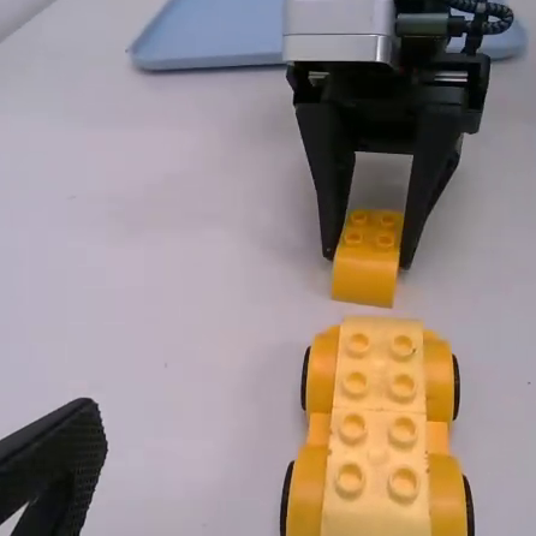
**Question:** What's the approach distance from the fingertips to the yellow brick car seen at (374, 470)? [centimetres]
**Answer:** 3.0 centimetres

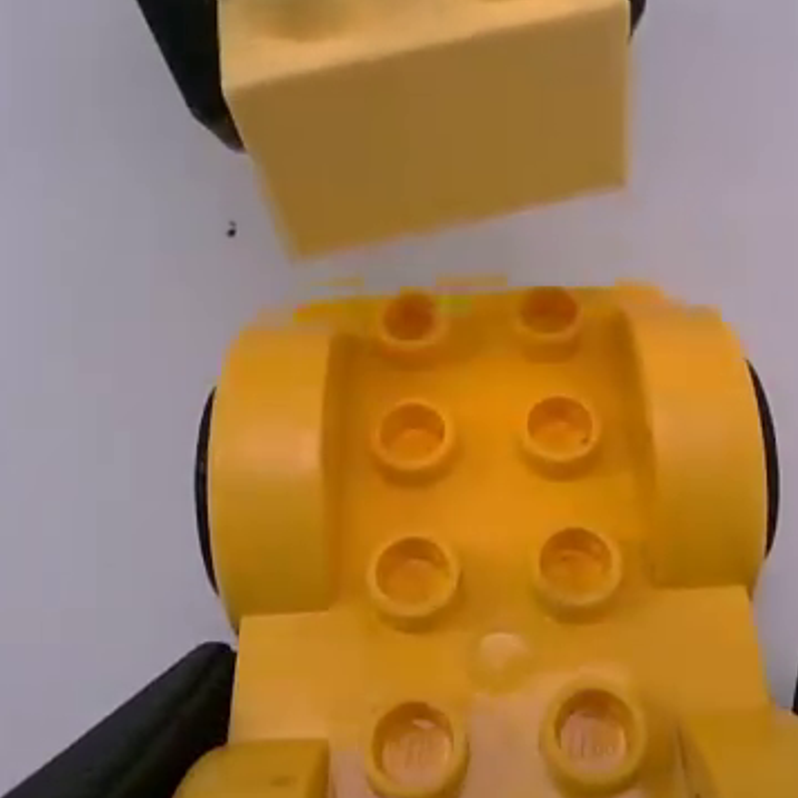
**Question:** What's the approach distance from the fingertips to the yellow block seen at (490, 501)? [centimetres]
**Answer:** 0.6 centimetres

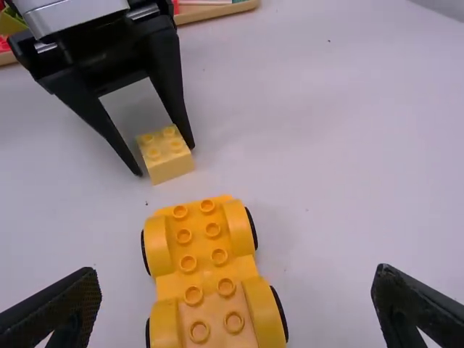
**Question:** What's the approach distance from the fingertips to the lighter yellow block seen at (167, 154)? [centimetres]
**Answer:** 11.6 centimetres

